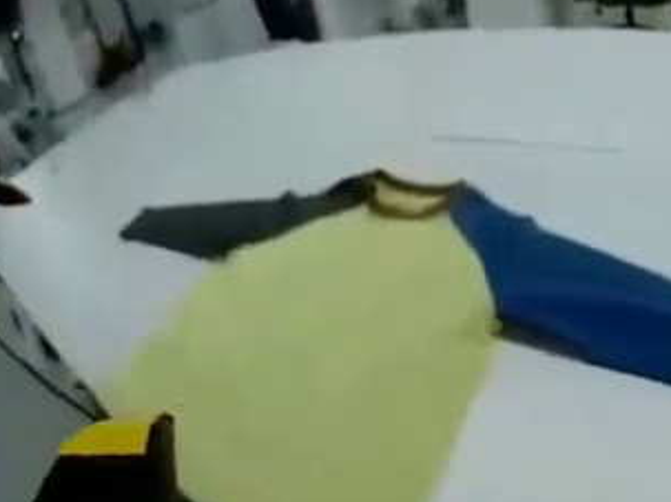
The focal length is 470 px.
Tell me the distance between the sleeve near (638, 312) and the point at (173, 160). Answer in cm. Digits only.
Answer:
92
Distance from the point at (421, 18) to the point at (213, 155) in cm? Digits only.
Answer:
286
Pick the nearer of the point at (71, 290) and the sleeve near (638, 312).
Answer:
sleeve near (638, 312)
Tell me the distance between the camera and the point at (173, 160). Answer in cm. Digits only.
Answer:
98
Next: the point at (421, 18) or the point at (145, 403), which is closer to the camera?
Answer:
point at (145, 403)
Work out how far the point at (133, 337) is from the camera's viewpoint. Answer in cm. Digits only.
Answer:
54
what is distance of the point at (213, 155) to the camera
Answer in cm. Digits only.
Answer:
91
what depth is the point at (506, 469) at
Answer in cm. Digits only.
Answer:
29
